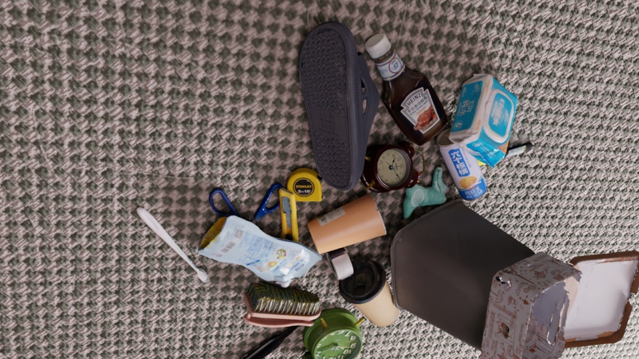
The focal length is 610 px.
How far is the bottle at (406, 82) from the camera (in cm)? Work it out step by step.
Opposite edges: (371, 36), (433, 137)
Real span parallel to the image plane: about 19.0 cm
Span in pixels = sqrt((433 - 371)^2 + (137 - 36)^2) = 119 px
Distance = focal length * real span / span in pixels = 610 * 19.0 / 119 = 97.4 cm
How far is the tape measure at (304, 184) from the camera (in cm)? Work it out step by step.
Opposite edges: (286, 184), (321, 184)
Real span parallel to the image plane: about 5.9 cm
Span in pixels = 321 - 286 = 35 px
Distance = focal length * real span / span in pixels = 610 * 5.9 / 35 = 102.8 cm
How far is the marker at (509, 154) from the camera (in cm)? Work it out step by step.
Opposite edges: (477, 164), (533, 145)
Real span parallel to the image plane: about 10.8 cm
Span in pixels = sqrt((533 - 477)^2 + (164 - 145)^2) = 59 px
Distance = focal length * real span / span in pixels = 610 * 10.8 / 59 = 111.7 cm
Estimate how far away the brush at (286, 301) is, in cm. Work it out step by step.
Opposite edges: (244, 303), (320, 303)
Real span parallel to the image plane: about 13.8 cm
Span in pixels = 320 - 244 = 76 px
Distance = focal length * real span / span in pixels = 610 * 13.8 / 76 = 110.8 cm
